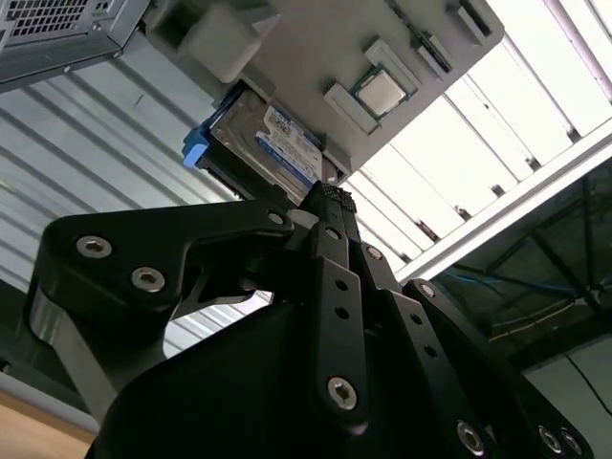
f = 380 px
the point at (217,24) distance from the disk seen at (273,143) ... 9 cm.
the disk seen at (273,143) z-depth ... 25 cm.
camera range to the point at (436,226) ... 41 cm.
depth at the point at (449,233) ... 41 cm.
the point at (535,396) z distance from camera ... 9 cm.
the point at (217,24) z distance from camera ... 18 cm.
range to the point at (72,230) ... 7 cm.
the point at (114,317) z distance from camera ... 7 cm.
